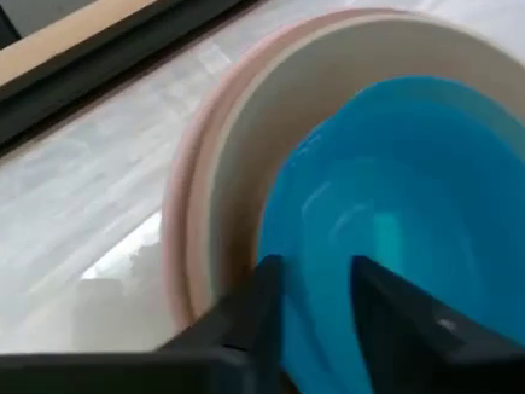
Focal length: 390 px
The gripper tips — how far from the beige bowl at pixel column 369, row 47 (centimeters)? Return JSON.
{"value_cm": 7.3}
